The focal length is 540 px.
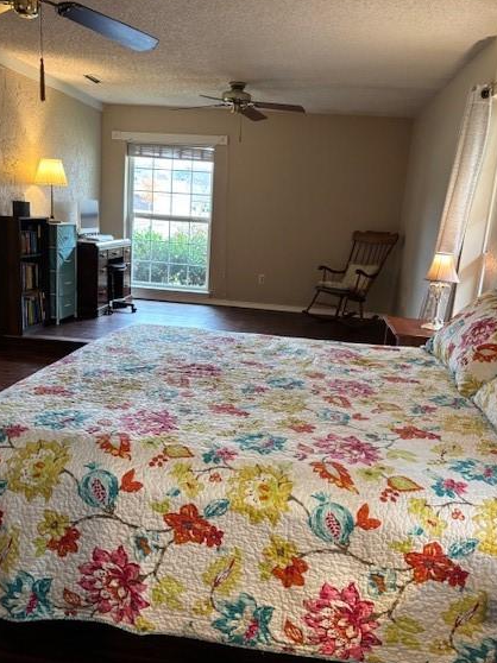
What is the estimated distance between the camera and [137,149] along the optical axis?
21.7 feet

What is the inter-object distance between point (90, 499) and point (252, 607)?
0.48 metres

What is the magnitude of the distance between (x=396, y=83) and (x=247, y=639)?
14.6 feet

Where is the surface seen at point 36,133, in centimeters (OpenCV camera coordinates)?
(-194, -181, 496)

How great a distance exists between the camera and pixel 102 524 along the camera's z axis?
1.35 meters

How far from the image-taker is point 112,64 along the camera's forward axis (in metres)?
4.50

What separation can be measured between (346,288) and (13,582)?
495cm

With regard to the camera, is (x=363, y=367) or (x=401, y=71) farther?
(x=401, y=71)

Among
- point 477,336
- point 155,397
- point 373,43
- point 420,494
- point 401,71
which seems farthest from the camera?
point 401,71

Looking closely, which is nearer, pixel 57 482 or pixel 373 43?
pixel 57 482

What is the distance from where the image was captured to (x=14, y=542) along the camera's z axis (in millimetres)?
1374

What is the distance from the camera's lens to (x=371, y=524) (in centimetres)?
127

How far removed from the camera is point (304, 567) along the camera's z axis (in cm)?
129

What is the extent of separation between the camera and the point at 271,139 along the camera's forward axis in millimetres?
6381

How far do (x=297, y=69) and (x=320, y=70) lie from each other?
0.18m

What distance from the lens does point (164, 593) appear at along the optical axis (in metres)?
1.34

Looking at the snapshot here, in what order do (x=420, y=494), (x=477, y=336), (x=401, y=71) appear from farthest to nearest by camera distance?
(x=401, y=71), (x=477, y=336), (x=420, y=494)

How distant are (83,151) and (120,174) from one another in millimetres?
589

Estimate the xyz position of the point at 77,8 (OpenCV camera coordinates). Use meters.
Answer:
(-0.67, -1.26, 2.14)

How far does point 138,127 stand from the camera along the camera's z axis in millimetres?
6516

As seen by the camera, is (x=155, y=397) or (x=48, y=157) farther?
(x=48, y=157)

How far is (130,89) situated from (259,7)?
2.88m

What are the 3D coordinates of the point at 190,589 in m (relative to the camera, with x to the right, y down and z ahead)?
(-0.14, 0.64, 1.33)
